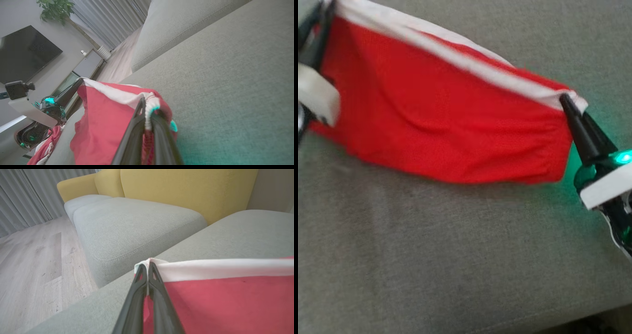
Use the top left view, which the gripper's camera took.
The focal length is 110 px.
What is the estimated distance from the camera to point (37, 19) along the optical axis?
88.69 inches

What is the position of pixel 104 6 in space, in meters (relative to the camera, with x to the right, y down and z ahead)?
(-1.185, -2.362, 3.045)

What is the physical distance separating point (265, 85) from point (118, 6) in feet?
12.571

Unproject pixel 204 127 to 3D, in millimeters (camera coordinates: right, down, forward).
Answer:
(60, 37, 117)

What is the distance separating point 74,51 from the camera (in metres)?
2.681

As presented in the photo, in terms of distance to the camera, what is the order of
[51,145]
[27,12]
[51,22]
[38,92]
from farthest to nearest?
[51,22], [27,12], [38,92], [51,145]

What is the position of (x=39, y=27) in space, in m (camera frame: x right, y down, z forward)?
(-2.252, -1.337, 2.233)

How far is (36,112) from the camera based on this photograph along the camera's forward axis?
0.705 feet

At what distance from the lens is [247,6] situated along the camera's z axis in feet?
0.694

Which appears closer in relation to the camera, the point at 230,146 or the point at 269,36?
the point at 230,146

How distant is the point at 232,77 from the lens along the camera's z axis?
0.427 feet

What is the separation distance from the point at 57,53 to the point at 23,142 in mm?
2799

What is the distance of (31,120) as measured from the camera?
0.717ft

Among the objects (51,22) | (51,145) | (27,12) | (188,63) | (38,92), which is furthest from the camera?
(51,22)

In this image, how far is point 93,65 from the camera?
2.653m

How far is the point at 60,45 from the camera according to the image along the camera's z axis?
2.470 meters

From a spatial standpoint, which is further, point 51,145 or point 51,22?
point 51,22

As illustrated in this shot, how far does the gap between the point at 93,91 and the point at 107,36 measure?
4.000 meters

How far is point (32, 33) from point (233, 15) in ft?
10.379

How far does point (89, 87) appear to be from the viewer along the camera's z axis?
0.268 m

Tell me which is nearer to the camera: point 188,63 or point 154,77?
point 188,63

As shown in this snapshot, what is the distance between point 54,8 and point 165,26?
3299 mm

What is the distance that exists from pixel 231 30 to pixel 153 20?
608 millimetres
